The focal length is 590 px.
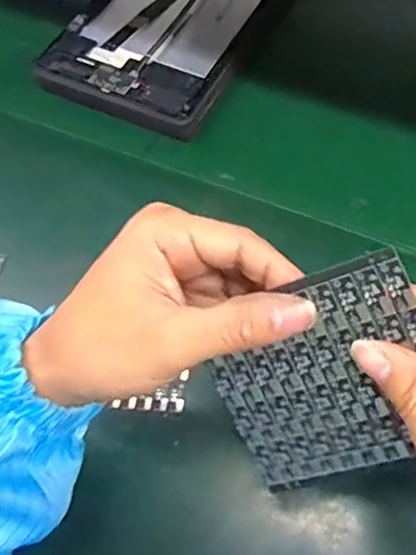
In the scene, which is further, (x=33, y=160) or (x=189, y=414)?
(x=33, y=160)

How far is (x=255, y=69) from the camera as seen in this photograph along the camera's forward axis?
50.2 centimetres

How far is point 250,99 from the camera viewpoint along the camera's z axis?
0.500 metres

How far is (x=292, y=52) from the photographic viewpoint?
516 millimetres

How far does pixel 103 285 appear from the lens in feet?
0.812

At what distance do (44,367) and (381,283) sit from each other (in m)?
0.136

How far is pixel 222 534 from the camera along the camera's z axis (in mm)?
390

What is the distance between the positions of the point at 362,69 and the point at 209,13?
0.506 ft

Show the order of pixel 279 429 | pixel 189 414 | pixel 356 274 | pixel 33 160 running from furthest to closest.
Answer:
pixel 33 160, pixel 189 414, pixel 279 429, pixel 356 274

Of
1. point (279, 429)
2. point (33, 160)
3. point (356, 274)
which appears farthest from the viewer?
point (33, 160)

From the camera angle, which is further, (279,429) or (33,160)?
(33,160)

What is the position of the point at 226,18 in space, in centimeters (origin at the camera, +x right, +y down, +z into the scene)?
(1.7, -23.7, 51.2)

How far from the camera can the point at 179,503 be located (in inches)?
15.57

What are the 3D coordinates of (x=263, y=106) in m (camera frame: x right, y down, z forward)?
(0.050, -0.153, 0.502)

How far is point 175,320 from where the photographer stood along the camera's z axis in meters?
0.235

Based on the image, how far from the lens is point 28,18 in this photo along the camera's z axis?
587 millimetres

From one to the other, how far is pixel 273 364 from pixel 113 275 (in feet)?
0.251

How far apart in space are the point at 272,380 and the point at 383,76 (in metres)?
0.388

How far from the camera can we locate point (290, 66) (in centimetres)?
51.2

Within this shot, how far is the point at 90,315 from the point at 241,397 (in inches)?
3.01

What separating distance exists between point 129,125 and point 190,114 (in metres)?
0.062

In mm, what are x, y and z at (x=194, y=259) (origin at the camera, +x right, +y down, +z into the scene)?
(-4, -9, 246)
